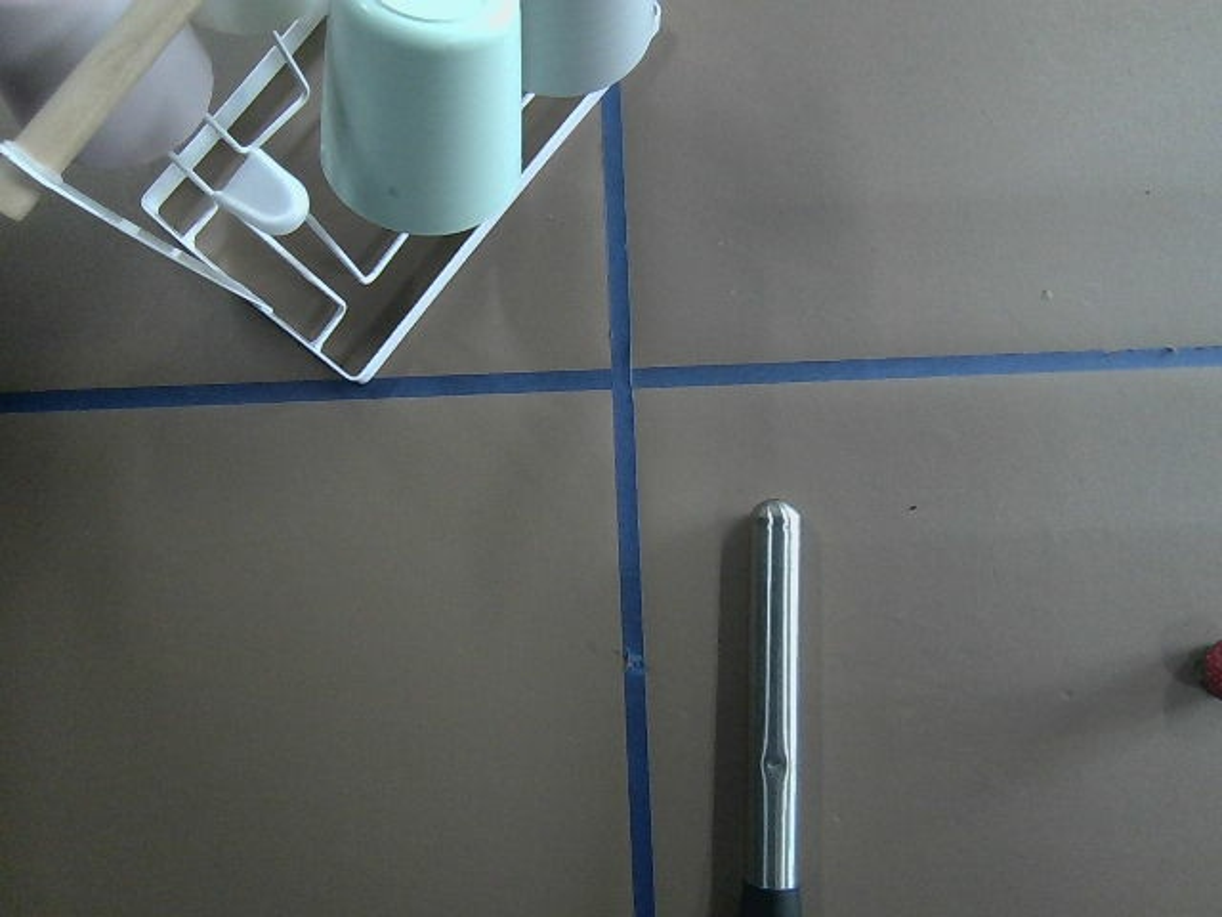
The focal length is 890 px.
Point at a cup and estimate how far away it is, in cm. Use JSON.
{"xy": [422, 90], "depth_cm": 27.8}
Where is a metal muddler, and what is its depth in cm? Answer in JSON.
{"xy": [770, 883], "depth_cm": 39.8}
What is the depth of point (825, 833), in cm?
41.7
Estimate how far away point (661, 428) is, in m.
0.421
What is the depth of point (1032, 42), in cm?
43.0
